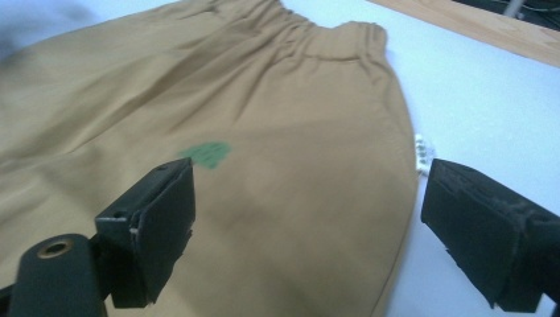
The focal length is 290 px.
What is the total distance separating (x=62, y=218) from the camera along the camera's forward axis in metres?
0.153

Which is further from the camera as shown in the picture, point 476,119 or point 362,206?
point 476,119

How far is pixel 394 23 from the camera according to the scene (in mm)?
258

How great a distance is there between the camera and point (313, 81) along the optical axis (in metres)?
0.205

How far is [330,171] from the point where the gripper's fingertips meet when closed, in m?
0.049

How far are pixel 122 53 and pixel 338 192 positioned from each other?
214 mm

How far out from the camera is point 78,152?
176mm

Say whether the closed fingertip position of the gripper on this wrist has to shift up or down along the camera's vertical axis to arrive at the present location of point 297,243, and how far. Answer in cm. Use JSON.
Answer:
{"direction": "down", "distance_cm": 3.3}

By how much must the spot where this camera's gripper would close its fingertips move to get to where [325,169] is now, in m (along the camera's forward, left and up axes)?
(0.045, -0.016, 0.002)

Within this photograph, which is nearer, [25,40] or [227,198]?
[227,198]

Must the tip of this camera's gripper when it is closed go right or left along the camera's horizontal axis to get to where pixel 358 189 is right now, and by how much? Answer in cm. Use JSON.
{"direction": "right", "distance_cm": 3.3}

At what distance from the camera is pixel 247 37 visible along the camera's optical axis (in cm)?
22.0

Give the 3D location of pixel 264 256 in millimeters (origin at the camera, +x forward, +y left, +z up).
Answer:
(136, 7, -47)

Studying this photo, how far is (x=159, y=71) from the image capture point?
0.650 ft

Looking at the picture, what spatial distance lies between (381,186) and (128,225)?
126mm

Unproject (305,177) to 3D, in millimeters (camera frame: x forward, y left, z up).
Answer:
(155, -14, -10)

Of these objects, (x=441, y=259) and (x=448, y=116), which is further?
(x=448, y=116)

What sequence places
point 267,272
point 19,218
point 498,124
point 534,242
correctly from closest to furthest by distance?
point 534,242
point 267,272
point 19,218
point 498,124

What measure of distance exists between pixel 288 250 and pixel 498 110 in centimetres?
17.0

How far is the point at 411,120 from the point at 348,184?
0.062m

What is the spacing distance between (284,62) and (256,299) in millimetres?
162

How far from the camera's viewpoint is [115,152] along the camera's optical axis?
17.2 centimetres

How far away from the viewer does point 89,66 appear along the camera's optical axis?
234 millimetres

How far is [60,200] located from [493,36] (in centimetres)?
37.6

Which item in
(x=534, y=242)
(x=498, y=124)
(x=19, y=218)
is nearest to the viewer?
(x=534, y=242)

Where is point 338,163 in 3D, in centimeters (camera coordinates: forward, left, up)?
(15.9, -3.3, -0.2)

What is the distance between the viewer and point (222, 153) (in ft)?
0.545
